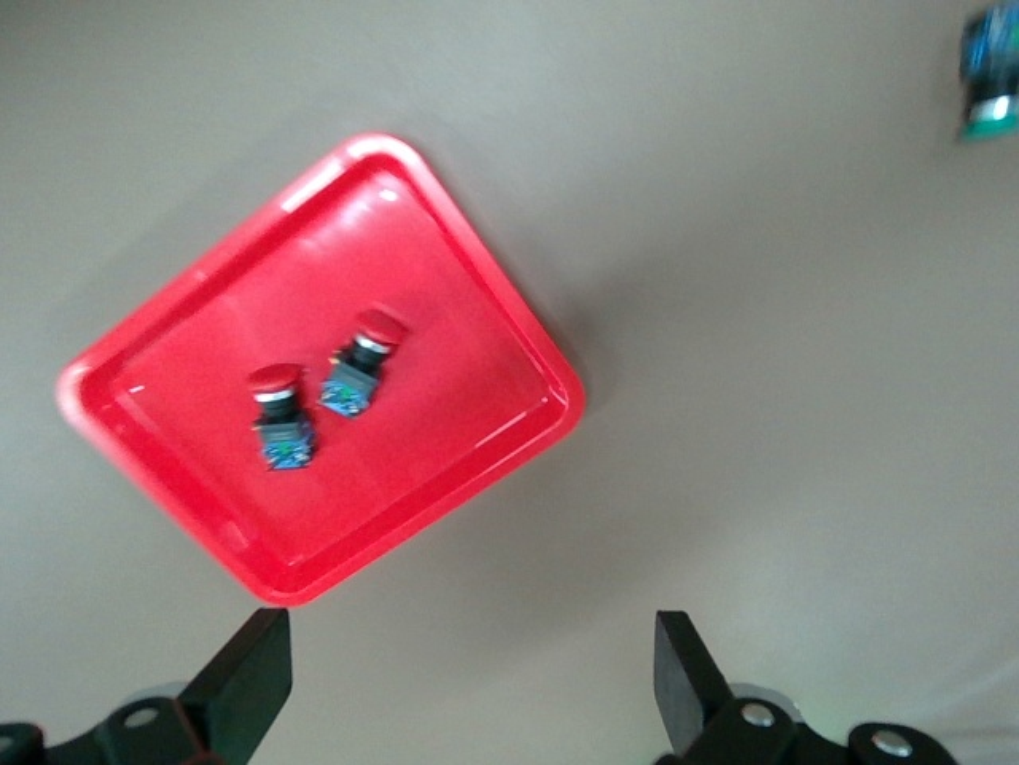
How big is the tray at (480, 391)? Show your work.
Physical size: about 32.7 cm
Edge pixels: (164, 506), (493, 259)
Size in pixels = sqrt((493 - 164)^2 + (506 - 259)^2) = 411 px
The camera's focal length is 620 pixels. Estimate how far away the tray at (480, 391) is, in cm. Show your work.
Distance from the camera = focal length * physical size / size in pixels = 620 * 32.7 / 411 = 49.3 cm
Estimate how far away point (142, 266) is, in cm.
46.1
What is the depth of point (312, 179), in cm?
42.3
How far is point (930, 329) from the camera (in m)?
0.50
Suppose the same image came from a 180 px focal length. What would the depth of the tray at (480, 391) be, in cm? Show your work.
Distance from the camera = focal length * physical size / size in pixels = 180 * 32.7 / 411 = 14.3 cm
